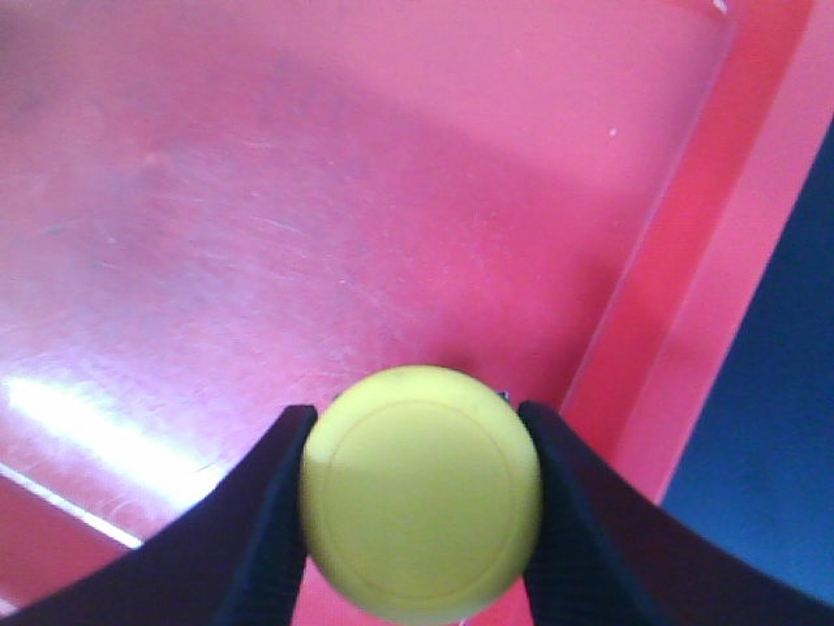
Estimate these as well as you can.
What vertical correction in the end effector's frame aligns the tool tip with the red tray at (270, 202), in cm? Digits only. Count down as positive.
-2.5
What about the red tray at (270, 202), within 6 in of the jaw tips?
Yes
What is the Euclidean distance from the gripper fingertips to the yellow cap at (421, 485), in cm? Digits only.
2.1
